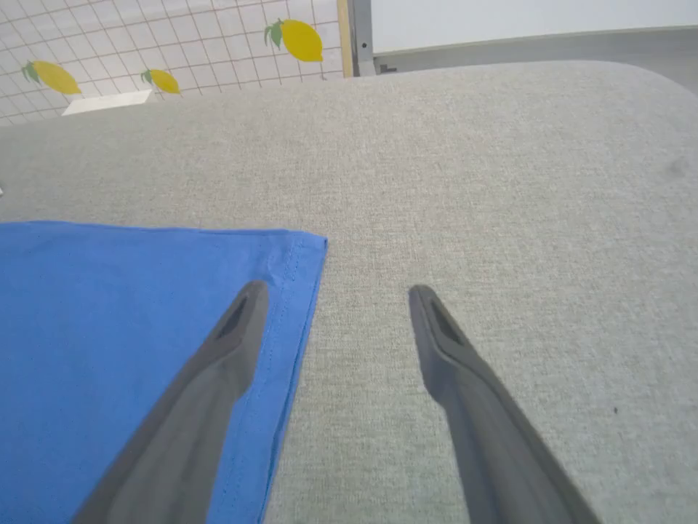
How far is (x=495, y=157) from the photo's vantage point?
239 mm

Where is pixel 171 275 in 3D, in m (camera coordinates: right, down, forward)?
(-0.098, 0.008, 0.192)

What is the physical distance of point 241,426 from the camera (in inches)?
5.94

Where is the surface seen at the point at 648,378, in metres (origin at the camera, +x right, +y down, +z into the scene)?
(0.129, 0.050, 0.159)

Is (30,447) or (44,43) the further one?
(44,43)

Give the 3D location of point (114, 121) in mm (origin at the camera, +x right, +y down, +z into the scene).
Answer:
(-205, -123, 295)

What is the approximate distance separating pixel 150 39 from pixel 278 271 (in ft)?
2.334

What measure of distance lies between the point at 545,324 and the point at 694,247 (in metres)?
0.101

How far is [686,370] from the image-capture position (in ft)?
0.527

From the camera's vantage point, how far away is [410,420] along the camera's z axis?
5.99 inches

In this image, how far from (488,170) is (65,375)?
261mm

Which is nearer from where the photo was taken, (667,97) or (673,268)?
(673,268)

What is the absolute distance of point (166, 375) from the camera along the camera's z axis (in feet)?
0.532

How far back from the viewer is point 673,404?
0.153 m

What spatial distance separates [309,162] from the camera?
0.242m

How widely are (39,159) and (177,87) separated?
545 mm

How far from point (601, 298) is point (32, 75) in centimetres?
102.9

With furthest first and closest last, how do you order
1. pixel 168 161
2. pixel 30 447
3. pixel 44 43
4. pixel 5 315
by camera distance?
pixel 44 43
pixel 168 161
pixel 5 315
pixel 30 447

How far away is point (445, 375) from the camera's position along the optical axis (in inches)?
3.25

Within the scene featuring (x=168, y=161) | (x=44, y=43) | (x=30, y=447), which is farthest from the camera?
(x=44, y=43)

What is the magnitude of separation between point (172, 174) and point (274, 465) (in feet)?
0.647

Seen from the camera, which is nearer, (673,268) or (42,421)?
(42,421)

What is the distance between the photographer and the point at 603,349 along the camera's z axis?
6.55 inches
